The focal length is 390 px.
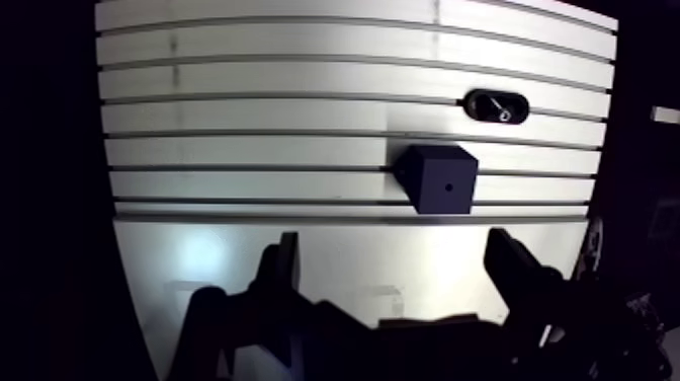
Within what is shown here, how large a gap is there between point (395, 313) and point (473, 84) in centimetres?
38.5

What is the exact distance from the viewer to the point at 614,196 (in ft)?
5.410

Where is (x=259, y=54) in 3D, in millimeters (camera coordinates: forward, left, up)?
(473, 85, 180)

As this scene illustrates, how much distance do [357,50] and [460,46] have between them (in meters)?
0.141

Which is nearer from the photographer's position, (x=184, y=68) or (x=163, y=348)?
(x=184, y=68)

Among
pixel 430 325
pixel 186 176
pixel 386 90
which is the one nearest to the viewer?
pixel 430 325

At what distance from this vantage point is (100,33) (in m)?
0.448

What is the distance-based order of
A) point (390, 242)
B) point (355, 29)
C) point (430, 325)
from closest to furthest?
point (430, 325), point (355, 29), point (390, 242)

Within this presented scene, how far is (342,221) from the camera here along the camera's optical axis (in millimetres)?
557

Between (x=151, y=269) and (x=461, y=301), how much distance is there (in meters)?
0.522

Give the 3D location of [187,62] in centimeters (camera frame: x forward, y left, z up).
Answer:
(47.2, 18.3, 17.5)

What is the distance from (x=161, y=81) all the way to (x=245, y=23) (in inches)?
5.39

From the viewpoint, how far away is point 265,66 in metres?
0.475

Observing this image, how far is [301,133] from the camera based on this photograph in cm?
51.6

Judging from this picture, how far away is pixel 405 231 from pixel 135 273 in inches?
17.08

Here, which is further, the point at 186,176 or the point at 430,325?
the point at 186,176

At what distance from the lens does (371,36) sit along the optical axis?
1.531 ft

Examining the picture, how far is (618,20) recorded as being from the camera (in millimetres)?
462

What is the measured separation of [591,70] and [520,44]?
0.143 m

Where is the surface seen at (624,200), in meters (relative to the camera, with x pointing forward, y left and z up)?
(1.660, -1.636, -0.030)

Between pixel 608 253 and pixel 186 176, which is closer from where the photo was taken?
pixel 186 176

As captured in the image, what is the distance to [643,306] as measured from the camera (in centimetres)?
178.3

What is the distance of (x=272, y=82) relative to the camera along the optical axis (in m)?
0.484
